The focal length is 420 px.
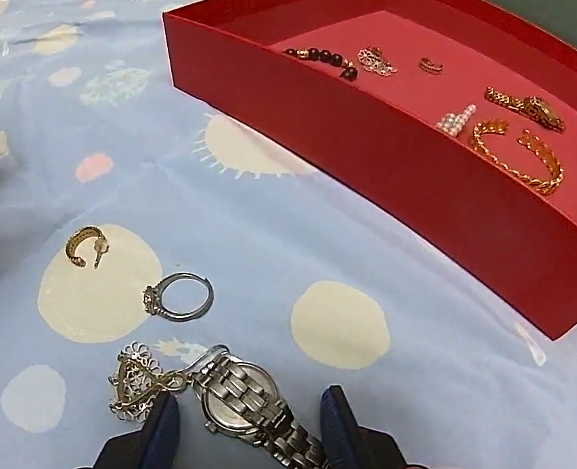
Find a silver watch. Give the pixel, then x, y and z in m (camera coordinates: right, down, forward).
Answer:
(260, 415), at (-0.008, 0.054, 0.116)

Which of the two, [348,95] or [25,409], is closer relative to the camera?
[25,409]

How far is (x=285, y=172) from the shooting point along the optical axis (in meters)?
0.184

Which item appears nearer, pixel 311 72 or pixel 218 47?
pixel 311 72

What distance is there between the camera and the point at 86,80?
0.819ft

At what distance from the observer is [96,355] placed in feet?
0.412

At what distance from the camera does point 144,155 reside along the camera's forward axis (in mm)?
193

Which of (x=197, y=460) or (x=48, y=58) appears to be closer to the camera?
(x=197, y=460)

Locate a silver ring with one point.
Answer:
(182, 298)

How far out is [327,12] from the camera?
298 mm

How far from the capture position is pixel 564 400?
0.122m

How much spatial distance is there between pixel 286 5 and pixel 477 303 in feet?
0.757

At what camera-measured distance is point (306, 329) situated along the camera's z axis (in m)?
0.137

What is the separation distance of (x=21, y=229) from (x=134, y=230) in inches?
2.25

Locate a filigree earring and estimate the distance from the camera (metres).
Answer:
(139, 381), 0.121 metres

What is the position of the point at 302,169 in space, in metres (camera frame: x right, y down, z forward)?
(0.006, -0.029, 0.187)

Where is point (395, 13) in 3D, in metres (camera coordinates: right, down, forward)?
(0.103, -0.210, 0.344)

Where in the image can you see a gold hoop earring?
(86, 247)

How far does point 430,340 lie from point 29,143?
227mm

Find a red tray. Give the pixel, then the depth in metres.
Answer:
(382, 151), 0.157 metres

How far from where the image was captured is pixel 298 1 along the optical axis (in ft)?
0.877
